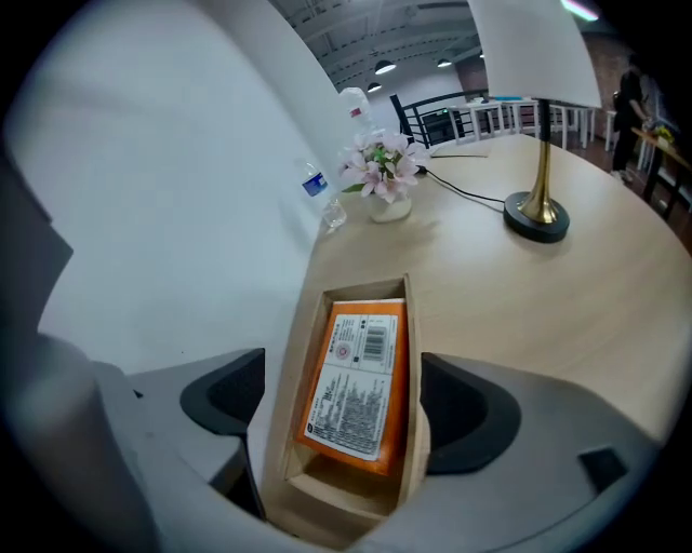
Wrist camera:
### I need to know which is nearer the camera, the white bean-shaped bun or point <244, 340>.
No white bean-shaped bun in view.

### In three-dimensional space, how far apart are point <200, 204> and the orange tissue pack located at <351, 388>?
~12.8 inches.

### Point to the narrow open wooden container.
<411, 323>

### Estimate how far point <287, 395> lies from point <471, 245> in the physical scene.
~15.4 inches.

